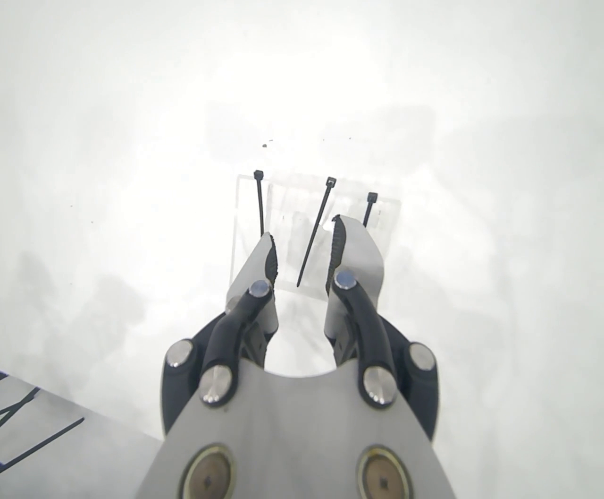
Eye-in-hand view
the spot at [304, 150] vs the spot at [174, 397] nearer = the spot at [174, 397]
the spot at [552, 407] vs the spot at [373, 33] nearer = the spot at [373, 33]
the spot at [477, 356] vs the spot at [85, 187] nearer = the spot at [477, 356]
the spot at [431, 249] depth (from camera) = 151 millimeters
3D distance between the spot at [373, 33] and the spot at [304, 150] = 79 millimeters
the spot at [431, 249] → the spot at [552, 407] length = 154 millimeters
